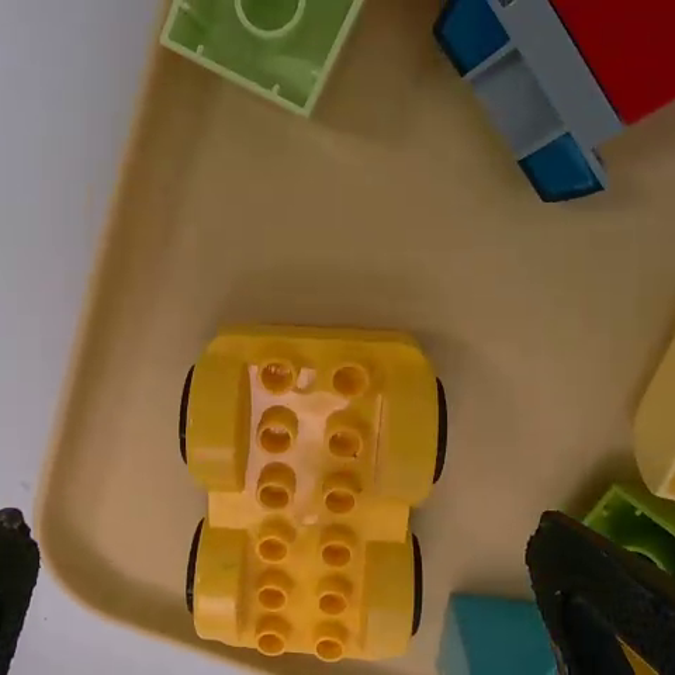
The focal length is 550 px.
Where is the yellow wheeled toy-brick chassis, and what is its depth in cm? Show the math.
Location: (307, 487)
Opposite edges: (204, 490), (425, 498)
Apparent size = √((425 - 204)² + (498 - 490)²) = 221 px
True size ≈ 5.4 cm
Depth = focal length · true size / apparent size = 550 · 5.4 / 221 = 13.4 cm
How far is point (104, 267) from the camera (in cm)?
13.9
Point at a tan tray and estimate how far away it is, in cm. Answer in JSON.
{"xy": [349, 238], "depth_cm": 13.9}
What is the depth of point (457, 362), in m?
0.147
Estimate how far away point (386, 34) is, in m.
0.123
